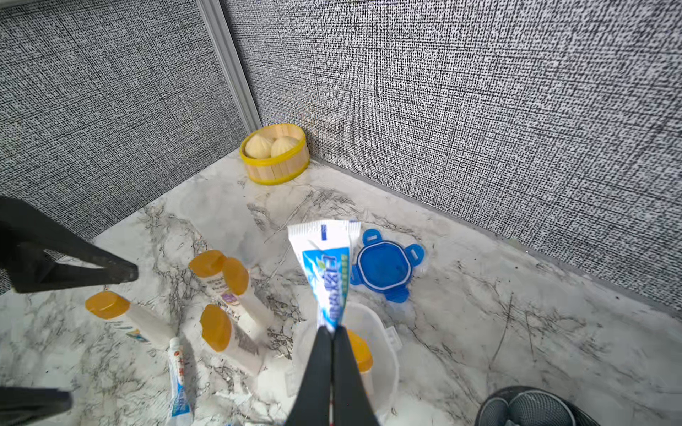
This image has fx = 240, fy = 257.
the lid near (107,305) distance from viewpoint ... 26.8 cm
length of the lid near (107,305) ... 4.2 cm
